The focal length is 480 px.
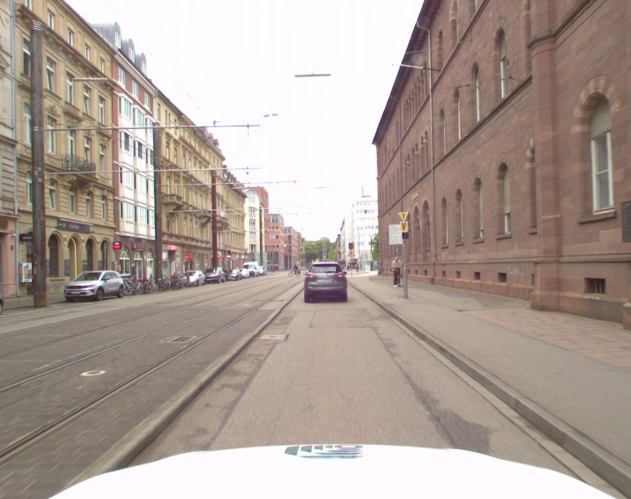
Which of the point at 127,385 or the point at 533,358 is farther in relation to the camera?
the point at 533,358

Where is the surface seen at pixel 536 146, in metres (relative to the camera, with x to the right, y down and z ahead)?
(6.10, -2.78, 13.28)

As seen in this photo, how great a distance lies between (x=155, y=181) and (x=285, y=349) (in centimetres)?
4019

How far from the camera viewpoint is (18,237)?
1011 inches

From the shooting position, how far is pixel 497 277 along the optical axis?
62.6ft

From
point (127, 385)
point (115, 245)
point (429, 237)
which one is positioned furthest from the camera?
point (115, 245)

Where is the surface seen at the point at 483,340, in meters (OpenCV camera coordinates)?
(3.05, 1.63, 8.60)

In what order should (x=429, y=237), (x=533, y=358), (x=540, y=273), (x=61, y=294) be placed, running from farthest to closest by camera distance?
(x=429, y=237), (x=61, y=294), (x=540, y=273), (x=533, y=358)

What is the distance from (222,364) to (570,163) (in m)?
10.1

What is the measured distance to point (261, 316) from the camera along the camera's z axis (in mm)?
13854

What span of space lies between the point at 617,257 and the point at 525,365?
5.31m

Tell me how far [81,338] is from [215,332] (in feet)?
9.02

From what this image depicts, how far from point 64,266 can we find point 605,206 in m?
29.3

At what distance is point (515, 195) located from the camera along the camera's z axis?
17.5 meters

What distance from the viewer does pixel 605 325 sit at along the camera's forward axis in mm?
9646

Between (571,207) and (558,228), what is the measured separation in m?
0.76

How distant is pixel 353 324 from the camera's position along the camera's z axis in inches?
488

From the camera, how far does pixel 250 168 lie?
21558 millimetres

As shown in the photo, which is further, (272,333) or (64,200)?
(64,200)

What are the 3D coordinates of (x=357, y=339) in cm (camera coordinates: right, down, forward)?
(88, 185, 994)

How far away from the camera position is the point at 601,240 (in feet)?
35.8

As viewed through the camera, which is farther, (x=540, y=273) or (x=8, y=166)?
(x=8, y=166)

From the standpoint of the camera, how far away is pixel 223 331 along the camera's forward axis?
10.6m
